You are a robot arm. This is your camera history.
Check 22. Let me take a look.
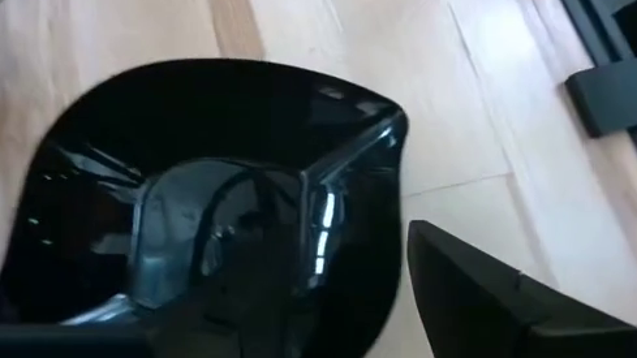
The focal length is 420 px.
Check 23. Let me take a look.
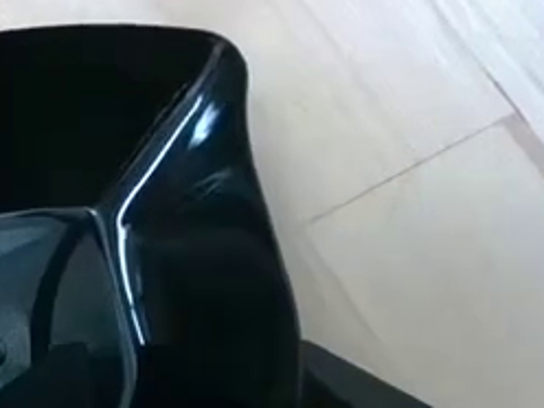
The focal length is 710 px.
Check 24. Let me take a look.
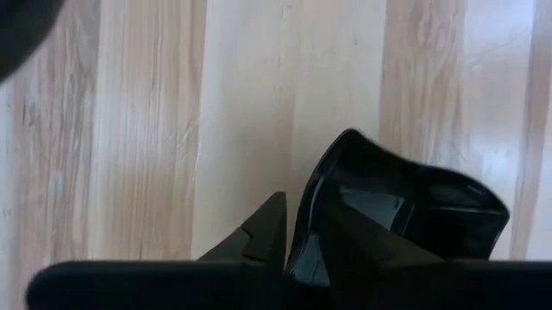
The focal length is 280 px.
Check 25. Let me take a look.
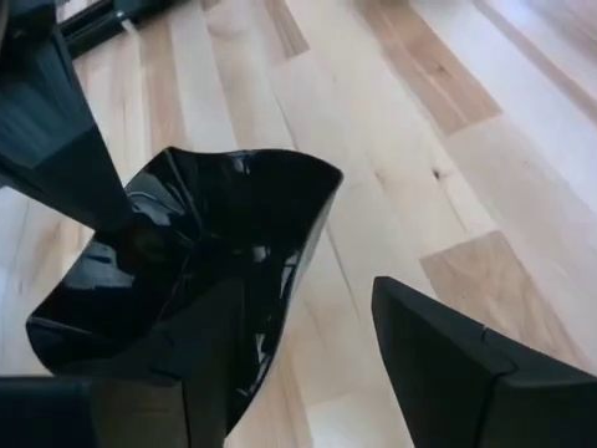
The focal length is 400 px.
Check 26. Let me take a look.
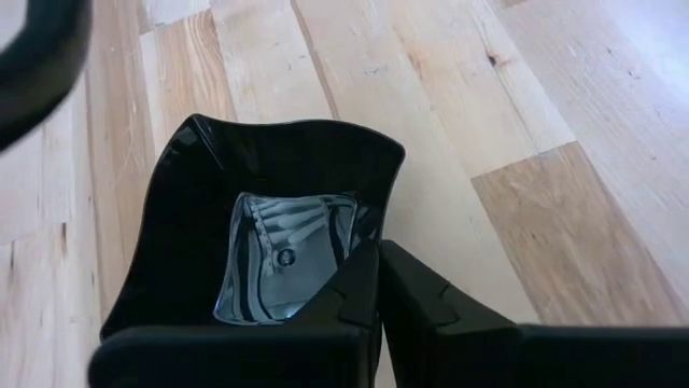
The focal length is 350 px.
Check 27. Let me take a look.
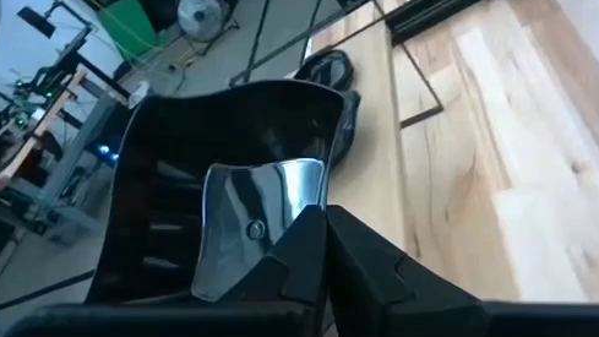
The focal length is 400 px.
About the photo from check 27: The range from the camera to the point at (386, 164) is 11.5in.
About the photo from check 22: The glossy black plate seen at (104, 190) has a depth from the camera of 4.3in.
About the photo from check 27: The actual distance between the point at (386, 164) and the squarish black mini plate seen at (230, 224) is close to 6.8in.
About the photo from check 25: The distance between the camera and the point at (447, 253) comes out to 9.1in.
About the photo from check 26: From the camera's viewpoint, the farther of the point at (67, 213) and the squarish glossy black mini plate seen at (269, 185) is the point at (67, 213).
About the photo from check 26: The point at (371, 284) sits 3.0in from the camera.
